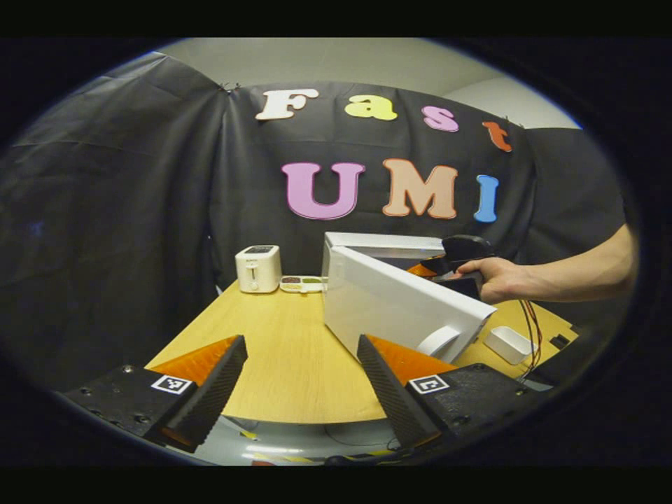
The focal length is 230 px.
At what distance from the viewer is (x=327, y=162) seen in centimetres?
76.9

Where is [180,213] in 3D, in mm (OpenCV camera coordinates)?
(-501, -150, 590)

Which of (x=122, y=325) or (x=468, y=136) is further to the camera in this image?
(x=468, y=136)

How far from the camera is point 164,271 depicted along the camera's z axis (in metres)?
0.543

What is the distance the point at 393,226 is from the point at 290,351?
653mm

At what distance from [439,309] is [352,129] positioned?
2.632 feet

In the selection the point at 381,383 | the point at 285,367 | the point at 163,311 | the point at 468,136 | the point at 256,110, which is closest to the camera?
the point at 381,383

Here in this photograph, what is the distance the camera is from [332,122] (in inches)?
28.60

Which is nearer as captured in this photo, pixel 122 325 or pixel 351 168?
pixel 122 325

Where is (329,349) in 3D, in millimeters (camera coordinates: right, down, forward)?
(-8, 232, 430)

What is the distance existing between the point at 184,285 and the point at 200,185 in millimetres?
417

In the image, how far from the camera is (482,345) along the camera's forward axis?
16.59 inches

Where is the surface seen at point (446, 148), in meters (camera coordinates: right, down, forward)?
(0.506, -0.511, 0.806)

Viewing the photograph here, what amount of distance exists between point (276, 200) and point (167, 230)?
1.326ft

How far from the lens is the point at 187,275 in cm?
65.5

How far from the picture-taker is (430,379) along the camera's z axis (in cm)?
7.7

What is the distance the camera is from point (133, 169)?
37.1cm

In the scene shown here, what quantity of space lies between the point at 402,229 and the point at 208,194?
77.4cm

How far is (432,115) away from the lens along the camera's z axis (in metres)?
0.762

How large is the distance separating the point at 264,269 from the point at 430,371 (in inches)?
24.87

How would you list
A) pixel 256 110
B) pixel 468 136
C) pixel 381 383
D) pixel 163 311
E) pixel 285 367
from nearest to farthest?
pixel 381 383, pixel 285 367, pixel 163 311, pixel 256 110, pixel 468 136

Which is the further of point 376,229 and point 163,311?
point 376,229

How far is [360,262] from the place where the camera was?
370 mm
